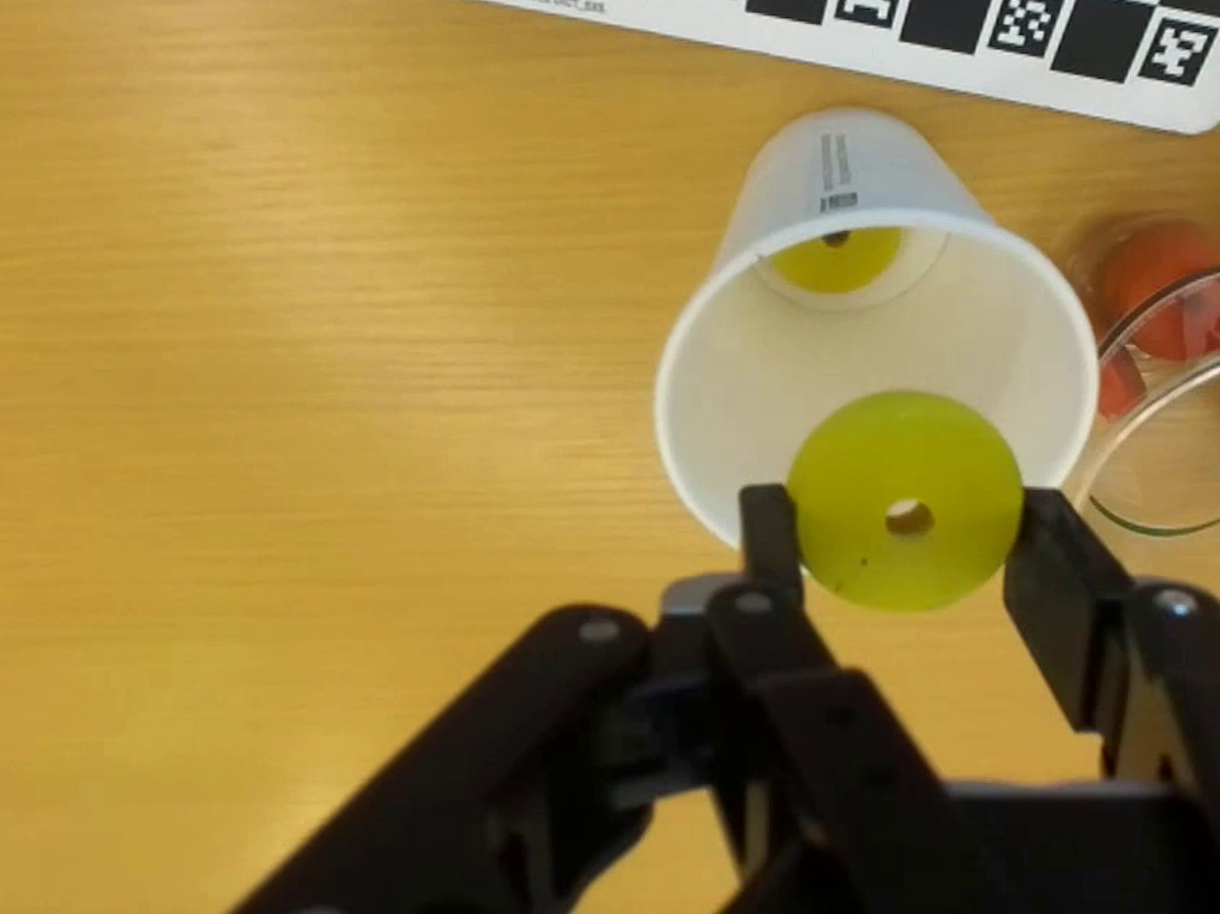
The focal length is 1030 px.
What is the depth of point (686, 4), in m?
0.261
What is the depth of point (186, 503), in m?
0.373
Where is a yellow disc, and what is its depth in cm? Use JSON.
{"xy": [903, 475], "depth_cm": 15.8}
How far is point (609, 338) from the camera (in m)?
0.326
